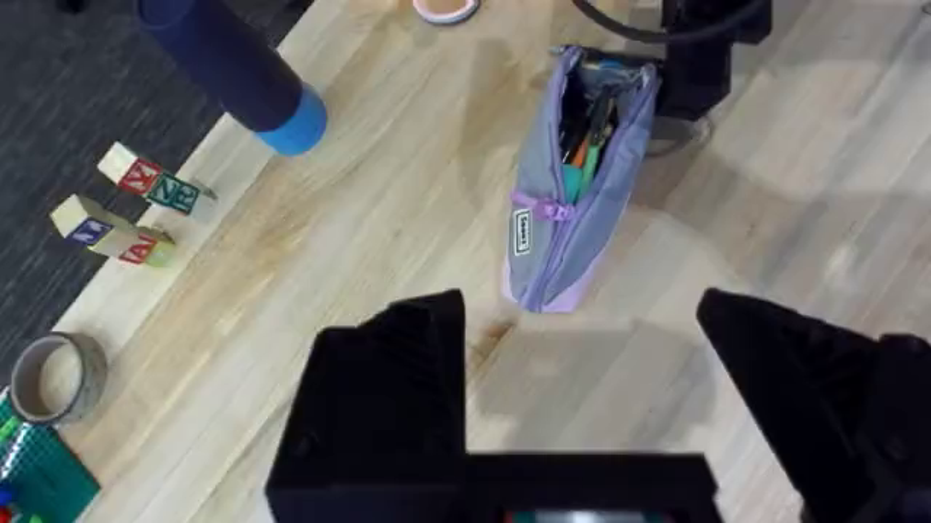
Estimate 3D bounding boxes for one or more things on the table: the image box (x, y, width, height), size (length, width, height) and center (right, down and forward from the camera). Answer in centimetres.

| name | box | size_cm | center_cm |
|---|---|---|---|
| gray pencil case | [503, 46, 156, 266] | [22.3, 9.0, 10.3] | [9.3, -6.7, 45.3] |

